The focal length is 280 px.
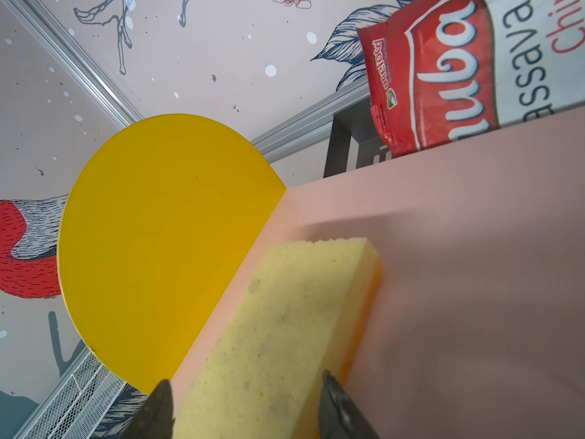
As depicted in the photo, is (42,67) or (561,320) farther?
(42,67)

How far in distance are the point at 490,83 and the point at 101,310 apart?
0.285m

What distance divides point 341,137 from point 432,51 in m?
0.122

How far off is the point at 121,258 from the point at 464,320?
18.2cm

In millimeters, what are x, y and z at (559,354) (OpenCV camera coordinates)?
(76, 37, 96)

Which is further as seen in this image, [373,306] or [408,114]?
[408,114]

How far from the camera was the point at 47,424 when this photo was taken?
0.368 metres

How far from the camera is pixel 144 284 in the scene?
17.8 cm

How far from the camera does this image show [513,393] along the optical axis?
94 millimetres

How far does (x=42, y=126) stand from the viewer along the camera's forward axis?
0.447m

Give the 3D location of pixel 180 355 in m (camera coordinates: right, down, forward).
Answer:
(-0.081, 0.091, 0.190)

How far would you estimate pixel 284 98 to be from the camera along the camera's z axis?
1.374ft

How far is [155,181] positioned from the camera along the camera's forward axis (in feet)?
0.626

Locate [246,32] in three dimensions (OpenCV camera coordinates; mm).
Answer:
(-63, -227, 374)

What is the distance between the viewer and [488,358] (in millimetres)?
103

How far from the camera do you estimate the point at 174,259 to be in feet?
0.636

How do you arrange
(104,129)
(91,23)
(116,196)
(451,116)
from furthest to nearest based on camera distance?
(104,129) → (91,23) → (451,116) → (116,196)

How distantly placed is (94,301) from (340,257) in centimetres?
14.8

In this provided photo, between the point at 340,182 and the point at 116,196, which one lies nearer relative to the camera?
the point at 116,196

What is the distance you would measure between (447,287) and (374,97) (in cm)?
19.0

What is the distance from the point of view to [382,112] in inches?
10.50

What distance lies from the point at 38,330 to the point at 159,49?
47.6 centimetres

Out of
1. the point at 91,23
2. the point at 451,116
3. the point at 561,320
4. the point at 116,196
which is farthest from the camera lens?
the point at 91,23
